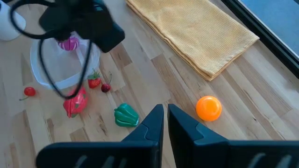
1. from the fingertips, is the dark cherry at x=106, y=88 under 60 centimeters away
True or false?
true
